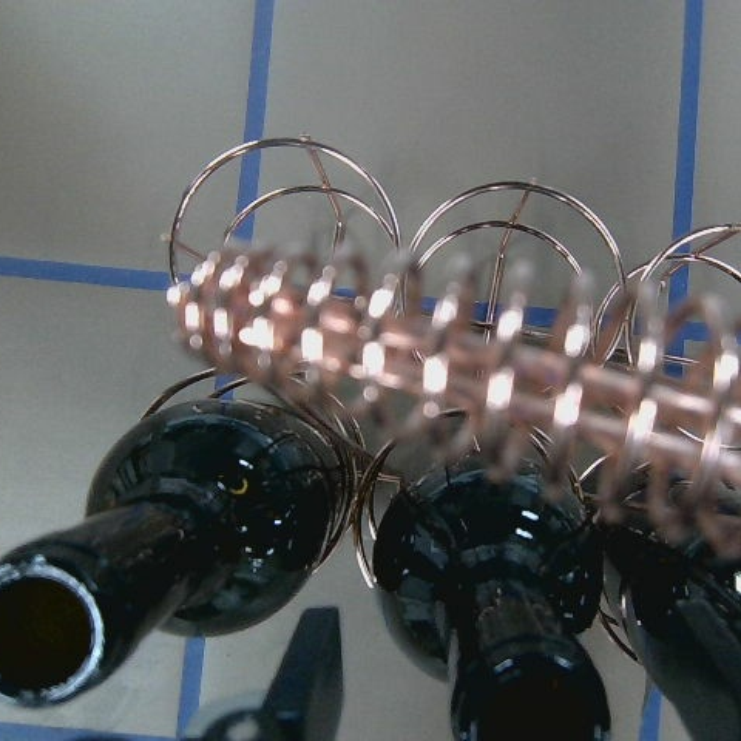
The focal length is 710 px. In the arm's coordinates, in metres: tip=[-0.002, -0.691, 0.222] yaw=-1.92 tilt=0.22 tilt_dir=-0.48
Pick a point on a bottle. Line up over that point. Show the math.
Bottle: pixel (485, 564)
Going straight down, the gripper lands at: (503, 634)
Offset right in the image ≈ -0.002 m
Offset up in the image ≈ 0.012 m
Image right, in the arm's axes = (cos(yaw), sin(yaw)) = (cos(-1.92), sin(-1.92)) = (-0.342, -0.940)
Image up, in the arm's axes = (-sin(yaw), cos(yaw)) = (0.940, -0.342)
Move = offset right × image right + offset up × image up = -0.002 × (-0.342, -0.940) + 0.012 × (0.940, -0.342) = (0.012, -0.002) m
Goal = tip + move = (-0.002, -0.691) + (0.012, -0.002) = (0.010, -0.693) m
Length of the move = √(0.012² + (-0.002)²) = 0.012 m
Lined up before the move (within 0.02 m)? 0.012 < 0.02, so yes
